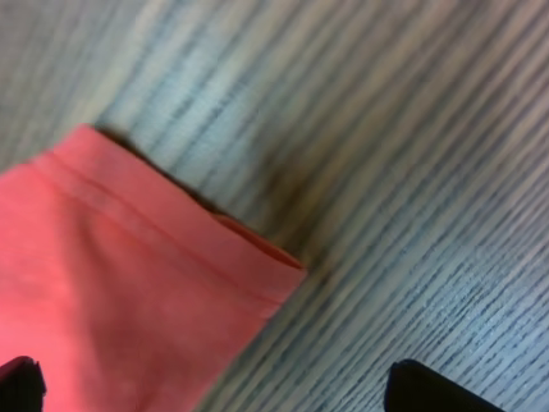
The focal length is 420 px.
Operator: How far is the fabric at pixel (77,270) beyond where the jaws currently end, along the gripper axis? [cm] Round it.
Robot: 4
Operator: Need to align with the fabric: what's my horizontal and vertical correction? [cm] Round it. Count right and up as positive.
Robot: -4, 0
